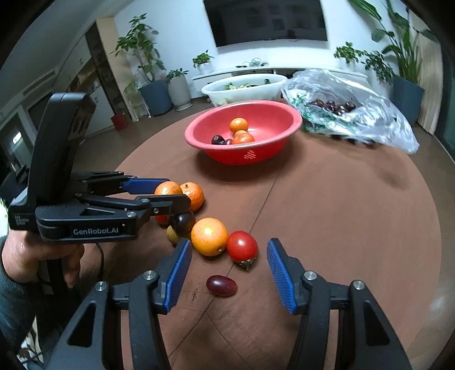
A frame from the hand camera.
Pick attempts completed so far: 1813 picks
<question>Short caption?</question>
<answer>Gripper over small fruit on a table</answer>
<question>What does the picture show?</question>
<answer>A black gripper with blue-tipped fingers is held over small round fruits on a brown table, with bowls and a plastic bag behind them.</answer>
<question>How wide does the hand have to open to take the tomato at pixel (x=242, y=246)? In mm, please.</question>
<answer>32</answer>
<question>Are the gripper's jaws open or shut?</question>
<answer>Open</answer>
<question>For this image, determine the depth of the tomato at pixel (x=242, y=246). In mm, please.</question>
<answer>151</answer>
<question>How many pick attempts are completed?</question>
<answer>So far, 1813 picks have been completed.</answer>
